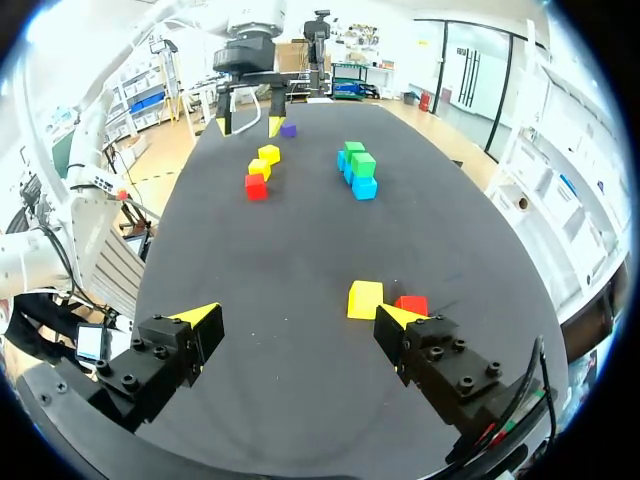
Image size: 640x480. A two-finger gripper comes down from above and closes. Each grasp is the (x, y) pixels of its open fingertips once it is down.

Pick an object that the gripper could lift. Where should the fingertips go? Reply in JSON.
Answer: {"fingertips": [[335, 159], [377, 171]]}

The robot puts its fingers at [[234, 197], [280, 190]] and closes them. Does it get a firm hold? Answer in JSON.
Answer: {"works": true}

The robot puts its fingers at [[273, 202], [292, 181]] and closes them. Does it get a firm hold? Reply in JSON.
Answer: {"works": false, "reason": "misses"}

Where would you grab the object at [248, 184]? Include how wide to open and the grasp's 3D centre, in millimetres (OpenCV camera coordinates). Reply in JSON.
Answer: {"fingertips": [[242, 193], [271, 188]], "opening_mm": 50, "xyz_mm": [-81, -69, 334]}

